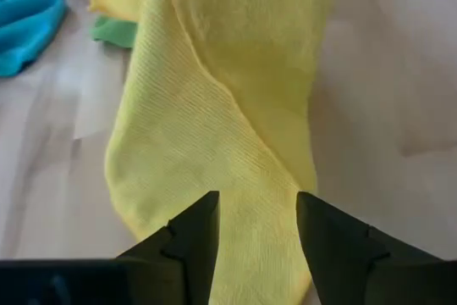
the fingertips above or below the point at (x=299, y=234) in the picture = Above.
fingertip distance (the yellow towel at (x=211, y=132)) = 5 centimeters.
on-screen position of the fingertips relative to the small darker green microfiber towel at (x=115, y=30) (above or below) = Below.
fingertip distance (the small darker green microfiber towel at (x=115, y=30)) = 24 centimeters.
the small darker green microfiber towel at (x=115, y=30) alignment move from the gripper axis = Left 13 centimeters / up 8 centimeters.
